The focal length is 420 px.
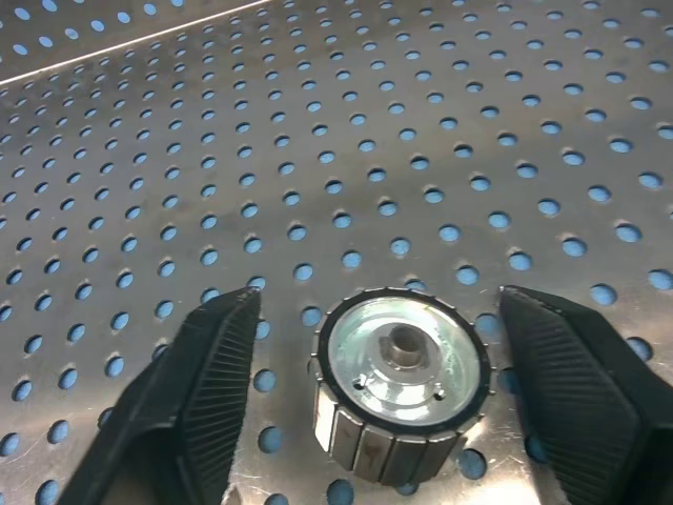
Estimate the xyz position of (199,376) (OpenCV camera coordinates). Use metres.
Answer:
(-0.020, 0.019, 0.065)

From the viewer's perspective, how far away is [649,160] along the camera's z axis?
139mm

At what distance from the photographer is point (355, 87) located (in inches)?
7.37

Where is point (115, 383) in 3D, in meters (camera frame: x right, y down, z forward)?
(-0.066, 0.040, 0.127)

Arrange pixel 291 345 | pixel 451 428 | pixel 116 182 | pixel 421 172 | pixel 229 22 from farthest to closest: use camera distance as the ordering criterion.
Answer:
pixel 229 22 > pixel 116 182 > pixel 421 172 > pixel 291 345 > pixel 451 428

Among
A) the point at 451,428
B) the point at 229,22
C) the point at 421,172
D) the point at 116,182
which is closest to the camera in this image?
the point at 451,428

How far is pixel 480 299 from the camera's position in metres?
0.122

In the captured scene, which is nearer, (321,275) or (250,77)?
(321,275)

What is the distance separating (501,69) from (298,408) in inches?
6.31

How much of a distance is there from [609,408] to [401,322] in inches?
1.73

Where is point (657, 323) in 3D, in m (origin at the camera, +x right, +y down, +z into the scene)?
(0.089, 0.019, 0.110)

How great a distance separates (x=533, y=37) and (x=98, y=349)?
21.8 centimetres

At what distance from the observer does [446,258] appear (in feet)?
0.431

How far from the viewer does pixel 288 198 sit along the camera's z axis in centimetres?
15.9

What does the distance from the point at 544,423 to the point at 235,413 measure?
0.061 meters

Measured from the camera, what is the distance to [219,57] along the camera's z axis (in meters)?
0.222

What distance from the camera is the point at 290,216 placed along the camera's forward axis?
0.499ft

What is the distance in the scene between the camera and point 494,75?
17.5 centimetres

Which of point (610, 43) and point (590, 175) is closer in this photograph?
point (590, 175)

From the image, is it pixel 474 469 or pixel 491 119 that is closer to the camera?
pixel 474 469

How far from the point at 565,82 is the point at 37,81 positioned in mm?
280

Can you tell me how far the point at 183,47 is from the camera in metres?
0.233

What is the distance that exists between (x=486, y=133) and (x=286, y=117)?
8.5 centimetres
